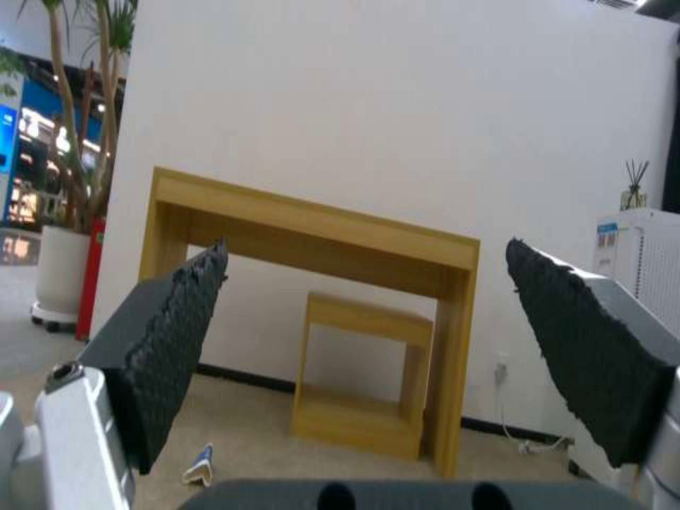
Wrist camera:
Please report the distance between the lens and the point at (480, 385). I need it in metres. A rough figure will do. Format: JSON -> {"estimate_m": 2.04}
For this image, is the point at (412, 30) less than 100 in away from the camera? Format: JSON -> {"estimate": true}
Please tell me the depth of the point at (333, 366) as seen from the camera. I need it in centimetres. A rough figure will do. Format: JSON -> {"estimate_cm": 201}
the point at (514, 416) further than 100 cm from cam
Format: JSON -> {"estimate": true}
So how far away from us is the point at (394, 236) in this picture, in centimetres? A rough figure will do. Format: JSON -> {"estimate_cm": 141}
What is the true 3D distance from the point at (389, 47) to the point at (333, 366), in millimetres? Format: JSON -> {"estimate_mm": 1465}
